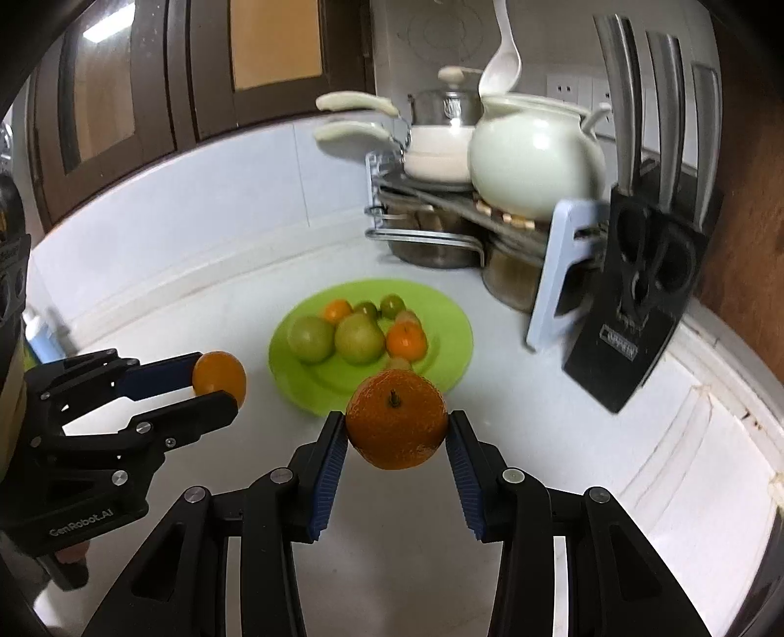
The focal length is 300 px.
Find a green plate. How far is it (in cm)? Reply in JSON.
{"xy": [322, 388], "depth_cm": 28.0}
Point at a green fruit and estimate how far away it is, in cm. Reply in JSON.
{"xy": [311, 337], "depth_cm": 29.1}
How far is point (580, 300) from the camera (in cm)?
33.1
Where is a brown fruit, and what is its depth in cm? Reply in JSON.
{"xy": [396, 414], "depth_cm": 10.2}
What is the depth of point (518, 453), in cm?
22.9
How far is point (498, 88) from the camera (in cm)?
27.4
